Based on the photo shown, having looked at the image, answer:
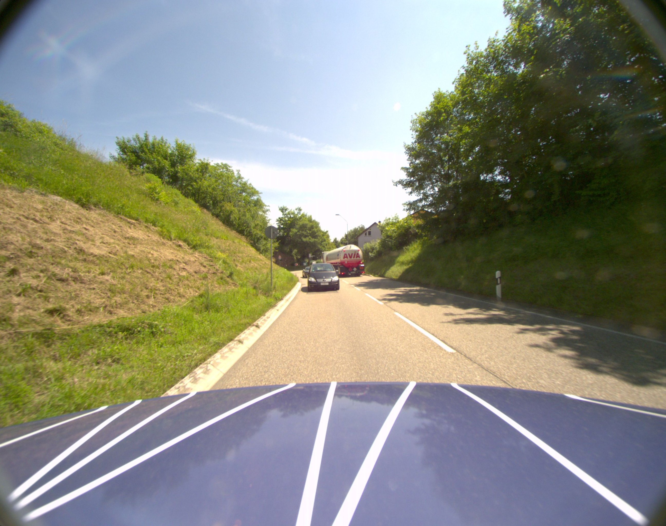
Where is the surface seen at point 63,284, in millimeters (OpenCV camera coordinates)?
(-4723, 331, 4074)

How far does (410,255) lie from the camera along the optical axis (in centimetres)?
2189

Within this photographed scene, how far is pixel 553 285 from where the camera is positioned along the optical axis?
7542mm

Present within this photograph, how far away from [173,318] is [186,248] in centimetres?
552

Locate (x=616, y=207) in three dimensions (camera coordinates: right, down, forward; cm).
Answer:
(1025, -212, 850)

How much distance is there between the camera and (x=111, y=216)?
7.48 metres

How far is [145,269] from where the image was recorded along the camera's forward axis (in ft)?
20.1

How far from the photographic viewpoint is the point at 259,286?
10197 millimetres

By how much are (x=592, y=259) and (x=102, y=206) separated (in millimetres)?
15365

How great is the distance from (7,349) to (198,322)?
2.70 m

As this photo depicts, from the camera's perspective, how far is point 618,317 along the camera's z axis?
5.48 m

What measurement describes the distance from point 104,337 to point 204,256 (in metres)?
7.06

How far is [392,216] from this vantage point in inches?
1076

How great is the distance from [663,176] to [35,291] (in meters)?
15.8

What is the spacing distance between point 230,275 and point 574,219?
1409 cm

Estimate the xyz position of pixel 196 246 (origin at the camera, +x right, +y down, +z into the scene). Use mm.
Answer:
(-5613, -767, 9549)

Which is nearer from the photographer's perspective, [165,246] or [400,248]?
[165,246]

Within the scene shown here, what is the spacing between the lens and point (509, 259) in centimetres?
1025

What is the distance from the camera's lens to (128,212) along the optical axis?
8008 mm

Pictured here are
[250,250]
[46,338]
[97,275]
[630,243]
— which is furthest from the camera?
[250,250]

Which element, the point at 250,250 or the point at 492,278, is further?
the point at 250,250

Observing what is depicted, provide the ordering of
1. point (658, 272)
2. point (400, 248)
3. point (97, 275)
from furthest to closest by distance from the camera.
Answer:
point (400, 248), point (658, 272), point (97, 275)

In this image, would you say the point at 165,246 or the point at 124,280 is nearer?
the point at 124,280
